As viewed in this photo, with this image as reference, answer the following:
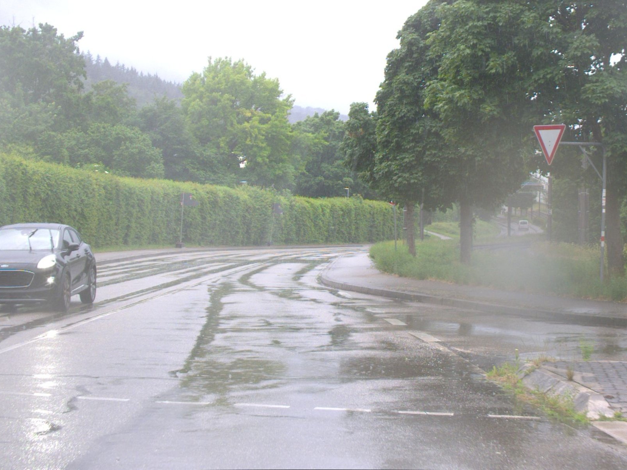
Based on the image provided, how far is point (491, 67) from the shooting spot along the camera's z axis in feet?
86.5

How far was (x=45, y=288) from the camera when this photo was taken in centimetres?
2287

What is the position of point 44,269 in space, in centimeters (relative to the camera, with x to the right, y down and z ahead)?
(-456, 59, 2273)

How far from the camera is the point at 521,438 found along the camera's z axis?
382 inches

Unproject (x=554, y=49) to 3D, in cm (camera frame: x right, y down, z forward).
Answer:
(461, -353, 2570)

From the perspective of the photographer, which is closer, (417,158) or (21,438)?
(21,438)

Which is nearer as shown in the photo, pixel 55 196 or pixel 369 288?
pixel 369 288

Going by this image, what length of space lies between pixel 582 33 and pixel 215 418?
20.2 m

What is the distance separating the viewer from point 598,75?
26081 millimetres

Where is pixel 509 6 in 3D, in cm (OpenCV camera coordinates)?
(386, -449, 2651)

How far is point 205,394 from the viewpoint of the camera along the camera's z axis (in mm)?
11617

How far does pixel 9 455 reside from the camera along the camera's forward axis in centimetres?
868

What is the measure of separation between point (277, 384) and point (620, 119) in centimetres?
1433

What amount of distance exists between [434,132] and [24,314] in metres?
17.1

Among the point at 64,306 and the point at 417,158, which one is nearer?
the point at 64,306

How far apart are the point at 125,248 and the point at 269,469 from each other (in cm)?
5905

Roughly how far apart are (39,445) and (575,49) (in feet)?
61.7

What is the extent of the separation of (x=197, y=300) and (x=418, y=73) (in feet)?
45.9

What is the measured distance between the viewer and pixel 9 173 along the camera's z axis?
49.6m

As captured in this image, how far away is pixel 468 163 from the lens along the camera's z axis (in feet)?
121

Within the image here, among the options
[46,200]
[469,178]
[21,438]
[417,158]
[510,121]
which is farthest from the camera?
[46,200]

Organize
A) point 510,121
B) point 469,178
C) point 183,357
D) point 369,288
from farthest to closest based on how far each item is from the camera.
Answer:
point 469,178
point 369,288
point 510,121
point 183,357

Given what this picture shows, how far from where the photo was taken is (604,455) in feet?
29.8
